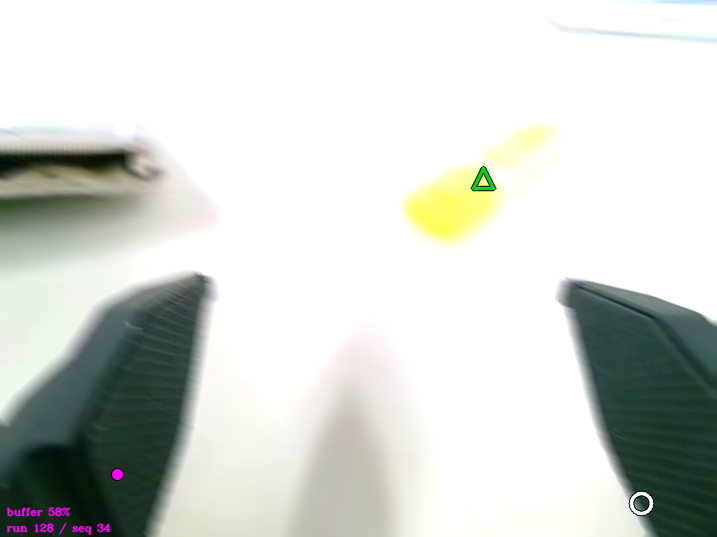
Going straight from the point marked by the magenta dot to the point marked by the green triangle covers 20.4 centimetres.
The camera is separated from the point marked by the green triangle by 23.4 centimetres.
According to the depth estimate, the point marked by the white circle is 7.7 centimetres from the camera.
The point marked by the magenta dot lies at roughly 6.1 centimetres from the camera.
